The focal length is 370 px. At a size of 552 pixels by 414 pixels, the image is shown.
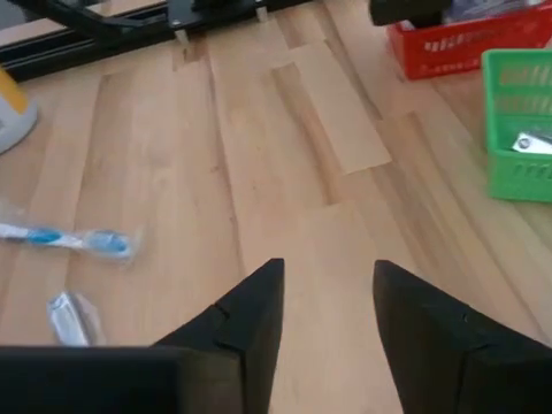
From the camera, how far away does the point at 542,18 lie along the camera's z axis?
0.295 m

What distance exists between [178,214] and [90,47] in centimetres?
31.5

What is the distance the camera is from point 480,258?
235mm

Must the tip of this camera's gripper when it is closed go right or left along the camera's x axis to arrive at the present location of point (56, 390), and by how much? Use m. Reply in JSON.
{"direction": "left", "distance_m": 0.038}

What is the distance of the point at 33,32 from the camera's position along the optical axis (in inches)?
21.95

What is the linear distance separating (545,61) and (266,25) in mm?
321

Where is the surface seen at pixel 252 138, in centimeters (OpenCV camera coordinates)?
(-2.1, -6.3, 34.9)

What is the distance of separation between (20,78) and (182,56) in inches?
8.54

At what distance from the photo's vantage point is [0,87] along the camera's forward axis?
39.9 cm

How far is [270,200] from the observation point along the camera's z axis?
0.300 meters

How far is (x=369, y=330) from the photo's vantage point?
0.223m

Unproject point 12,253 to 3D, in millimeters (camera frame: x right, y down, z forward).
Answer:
(-218, 39, 323)

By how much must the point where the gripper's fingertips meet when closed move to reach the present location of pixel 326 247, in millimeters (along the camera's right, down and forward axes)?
(18, 10, 156)

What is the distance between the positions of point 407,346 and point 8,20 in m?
0.752

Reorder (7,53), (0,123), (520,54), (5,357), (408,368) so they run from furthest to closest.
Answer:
(7,53), (0,123), (520,54), (408,368), (5,357)

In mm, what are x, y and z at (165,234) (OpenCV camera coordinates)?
(-87, 21, 302)

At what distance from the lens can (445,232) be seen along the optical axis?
0.251 meters

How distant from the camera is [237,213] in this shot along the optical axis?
0.981 feet

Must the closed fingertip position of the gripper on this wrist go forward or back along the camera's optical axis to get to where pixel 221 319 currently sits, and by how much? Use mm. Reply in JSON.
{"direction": "back", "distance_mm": 39}

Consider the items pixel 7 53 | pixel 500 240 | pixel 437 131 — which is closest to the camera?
pixel 500 240

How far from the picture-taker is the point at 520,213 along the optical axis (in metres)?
0.248

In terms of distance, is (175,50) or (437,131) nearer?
(437,131)

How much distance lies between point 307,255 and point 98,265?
0.163 meters

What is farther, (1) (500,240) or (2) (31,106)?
(2) (31,106)

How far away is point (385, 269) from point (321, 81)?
321 mm

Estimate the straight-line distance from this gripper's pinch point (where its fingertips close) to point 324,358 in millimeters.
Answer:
132
